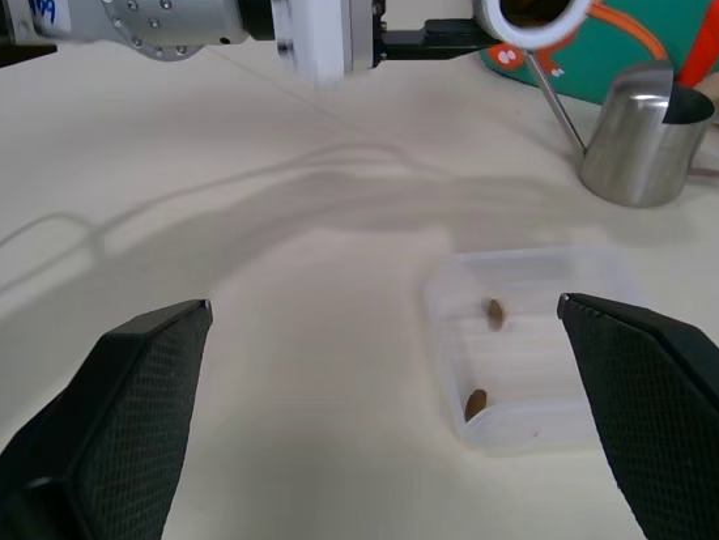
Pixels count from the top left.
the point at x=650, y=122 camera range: 36 centimeters
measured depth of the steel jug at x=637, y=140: 37 centimeters
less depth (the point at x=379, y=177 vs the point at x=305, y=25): the point at x=305, y=25
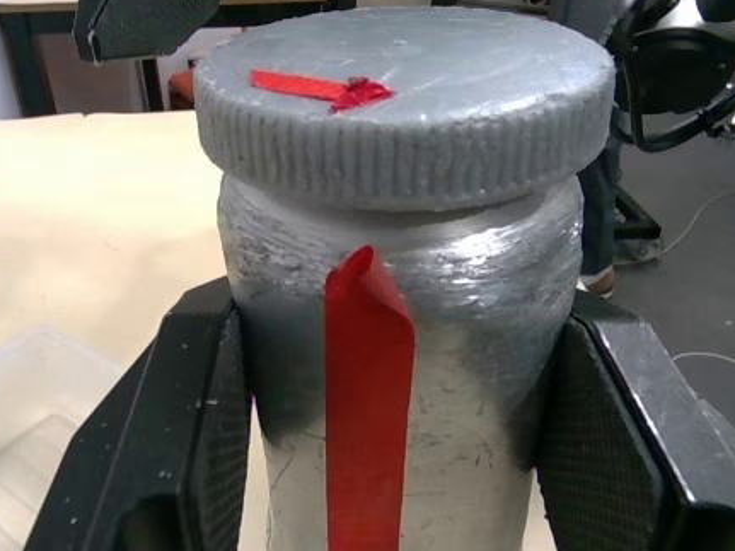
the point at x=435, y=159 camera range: 6 centimeters
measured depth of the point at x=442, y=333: 7 centimeters
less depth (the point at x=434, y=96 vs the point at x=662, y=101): the point at x=434, y=96
